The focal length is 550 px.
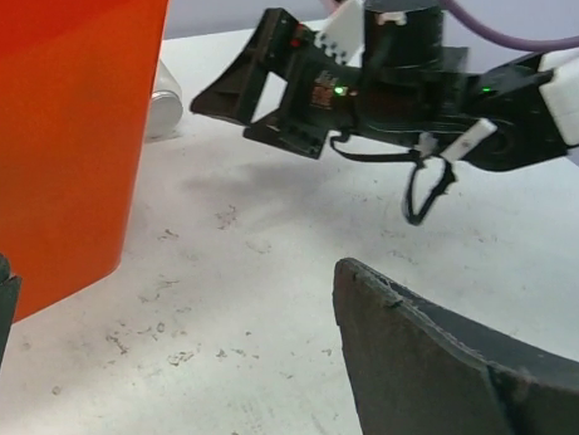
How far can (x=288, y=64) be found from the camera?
1.561ft

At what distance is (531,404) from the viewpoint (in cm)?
6.7

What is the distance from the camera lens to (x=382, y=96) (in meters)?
0.434

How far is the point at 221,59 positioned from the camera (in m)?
0.784

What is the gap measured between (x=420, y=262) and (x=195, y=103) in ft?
0.940

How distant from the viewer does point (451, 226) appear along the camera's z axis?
0.656 metres

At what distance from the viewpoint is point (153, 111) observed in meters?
0.590

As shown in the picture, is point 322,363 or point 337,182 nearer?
point 322,363

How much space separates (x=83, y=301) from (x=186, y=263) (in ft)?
0.342

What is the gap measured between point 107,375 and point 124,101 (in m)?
0.217

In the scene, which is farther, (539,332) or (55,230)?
(539,332)

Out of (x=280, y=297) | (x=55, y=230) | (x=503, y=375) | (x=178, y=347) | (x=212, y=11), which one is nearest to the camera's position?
(x=503, y=375)

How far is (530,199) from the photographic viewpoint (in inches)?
28.98

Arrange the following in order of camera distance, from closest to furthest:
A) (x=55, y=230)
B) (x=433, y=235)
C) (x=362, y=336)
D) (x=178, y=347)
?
(x=362, y=336)
(x=55, y=230)
(x=178, y=347)
(x=433, y=235)

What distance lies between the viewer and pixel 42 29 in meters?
0.254

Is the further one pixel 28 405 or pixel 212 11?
pixel 212 11

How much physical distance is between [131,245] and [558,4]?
2.307 feet

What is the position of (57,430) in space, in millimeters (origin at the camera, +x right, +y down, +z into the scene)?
(-167, 155, 373)

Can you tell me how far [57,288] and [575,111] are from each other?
0.396 m

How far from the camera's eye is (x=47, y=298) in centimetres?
42.7

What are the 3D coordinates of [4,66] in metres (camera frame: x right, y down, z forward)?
(-0.143, -0.077, 0.252)

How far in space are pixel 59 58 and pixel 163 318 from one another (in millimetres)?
257

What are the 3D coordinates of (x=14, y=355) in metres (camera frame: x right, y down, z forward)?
(-0.215, 0.109, 0.399)
